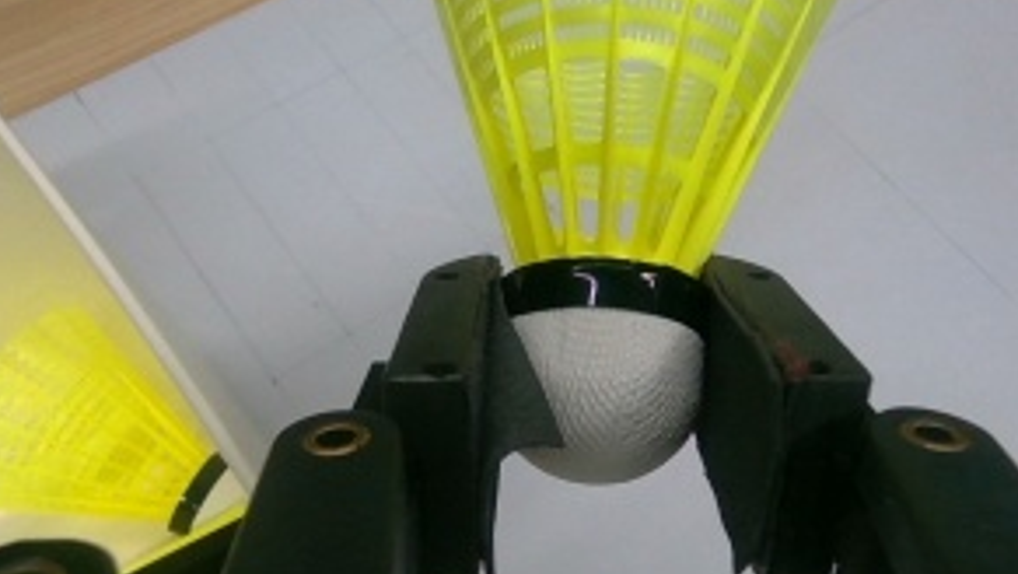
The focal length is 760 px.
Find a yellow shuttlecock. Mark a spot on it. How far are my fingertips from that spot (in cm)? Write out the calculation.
Where the fingertips would meet: pixel (590, 335), depth ≈ 10.8 cm
Yellow shuttlecock: pixel (64, 435), depth ≈ 20.1 cm
Ahead = object depth − fingertip depth = 20.1 − 10.8 = 9.3 cm
Right of the fingertips ≈ -13.6 cm
Down from the fingertips ≈ 2.3 cm
Straight-line distance = √(ahead² + right² + down²) = √(9.3² + (-13.6)² + 2.3²) = 16.6 cm
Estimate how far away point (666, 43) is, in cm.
10.0
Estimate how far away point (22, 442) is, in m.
0.195
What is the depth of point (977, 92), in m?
0.332
